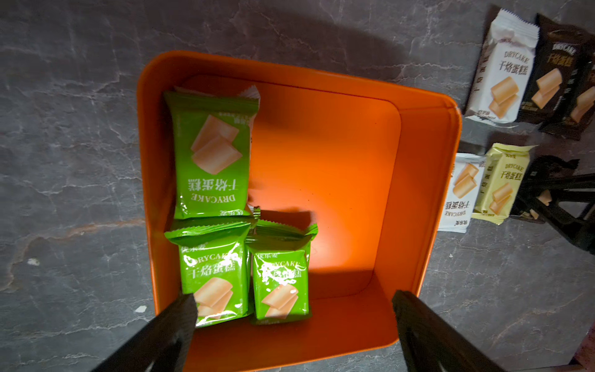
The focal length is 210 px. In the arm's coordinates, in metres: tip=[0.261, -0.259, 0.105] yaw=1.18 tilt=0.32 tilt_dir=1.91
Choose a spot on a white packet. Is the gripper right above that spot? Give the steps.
White packet: pixel (505, 66)
Spot straight below the gripper: (272, 223)
Offset right in the picture ≈ 0.210 m
Offset up in the picture ≈ 0.119 m
Picture right, in the arm's axes = (cos(yaw), sin(yaw)) = (cos(1.18), sin(1.18)) = (0.381, 0.925)
Picture up, in the arm's axes = (-sin(yaw), cos(yaw)) = (-0.925, 0.381)
Move = offset right × picture right + offset up × picture up = 0.210 × (0.381, 0.925) + 0.119 × (-0.925, 0.381) = (-0.030, 0.240) m
New position = tip + move = (0.261, -0.259) + (-0.030, 0.240) = (0.231, -0.019) m
Distance to move = √((-0.030)² + 0.240²) = 0.242 m
Lined up (within 0.02 m)? 0.242 ≥ 0.02, so no
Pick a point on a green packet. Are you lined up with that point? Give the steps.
Green packet: pixel (211, 121)
Spot straight below the gripper: (272, 223)
Offset right in the picture ≈ -0.036 m
Offset up in the picture ≈ 0.075 m
Picture right, in the arm's axes = (cos(yaw), sin(yaw)) = (cos(1.18), sin(1.18)) = (0.381, 0.925)
Picture up, in the arm's axes = (-sin(yaw), cos(yaw)) = (-0.925, 0.381)
Move = offset right × picture right + offset up × picture up = -0.036 × (0.381, 0.925) + 0.075 × (-0.925, 0.381) = (-0.083, -0.005) m
New position = tip + move = (0.261, -0.259) + (-0.083, -0.005) = (0.178, -0.264) m
Distance to move = √((-0.083)² + (-0.005)²) = 0.083 m
Lined up (within 0.02 m)? 0.083 ≥ 0.02, so no
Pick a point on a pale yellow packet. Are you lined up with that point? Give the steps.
Pale yellow packet: pixel (507, 161)
Spot straight below the gripper: (272, 223)
Offset right in the picture ≈ 0.242 m
Offset up in the picture ≈ 0.038 m
Picture right, in the arm's axes = (cos(yaw), sin(yaw)) = (cos(1.18), sin(1.18)) = (0.381, 0.925)
Picture up, in the arm's axes = (-sin(yaw), cos(yaw)) = (-0.925, 0.381)
Move = offset right × picture right + offset up × picture up = 0.242 × (0.381, 0.925) + 0.038 × (-0.925, 0.381) = (0.057, 0.238) m
New position = tip + move = (0.261, -0.259) + (0.057, 0.238) = (0.318, -0.021) m
Distance to move = √(0.057² + 0.238²) = 0.245 m
Lined up (within 0.02 m)? 0.245 ≥ 0.02, so no
